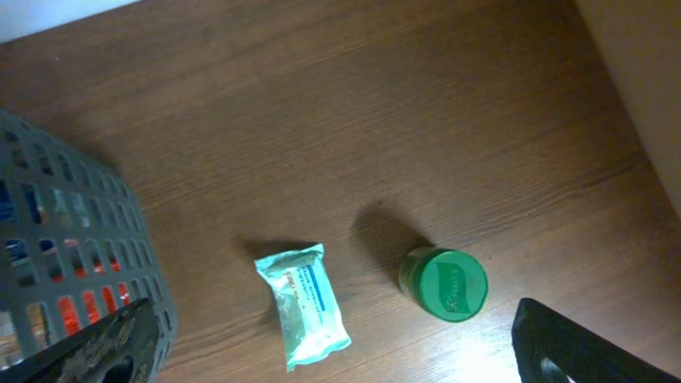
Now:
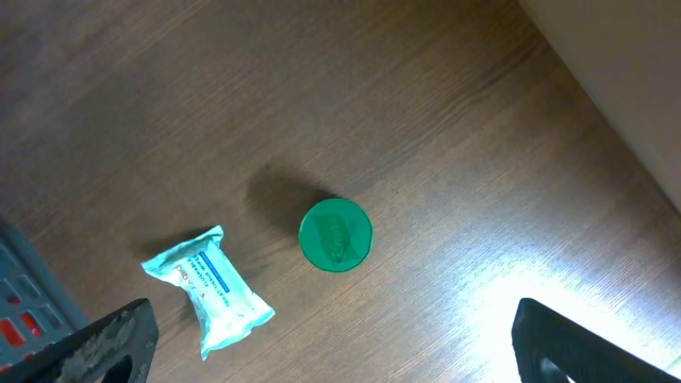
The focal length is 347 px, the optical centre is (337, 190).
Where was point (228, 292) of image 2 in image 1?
[323, 310]
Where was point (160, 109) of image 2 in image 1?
[298, 122]
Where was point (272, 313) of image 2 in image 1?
[349, 342]
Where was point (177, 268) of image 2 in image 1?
[286, 275]
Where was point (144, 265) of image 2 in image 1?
[256, 263]
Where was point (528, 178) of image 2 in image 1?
[610, 278]
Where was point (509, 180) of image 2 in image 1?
[592, 275]
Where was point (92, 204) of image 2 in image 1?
[210, 190]
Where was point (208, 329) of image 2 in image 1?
[298, 341]
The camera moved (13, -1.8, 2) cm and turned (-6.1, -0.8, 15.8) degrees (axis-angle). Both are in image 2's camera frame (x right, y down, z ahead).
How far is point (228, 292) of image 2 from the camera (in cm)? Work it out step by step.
Same point in image 1: (323, 310)
Lens distortion: small
Corrected for the turn = (323, 310) rotated by (6.1, 0.8, -15.8) degrees = (355, 269)
Shift in x = 355 - 228 = 127 px
Pixels from centre = 355 - 337 = 18 px
Depth = (focal length × move right - pixels from centre × move ahead) / shift = (347 × 13 - 18 × 2) / 127 = (4511 - 36) / 127 = 4475 / 127 = 35.2 cm
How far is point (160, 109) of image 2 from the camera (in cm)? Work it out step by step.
Same point in image 1: (298, 122)
Lens distortion: small
Corrected for the turn = (298, 122) rotated by (6.1, 0.8, -15.8) degrees = (279, 96)
Shift in x = 279 - 160 = 119 px
Pixels from centre = 279 - 337 = -58 px
Depth = (focal length × move right - pixels from centre × move ahead) / shift = (347 × 13 - (-58) × 2) / 119 = (4511 - (-116)) / 119 = 4627 / 119 = 38.9 cm
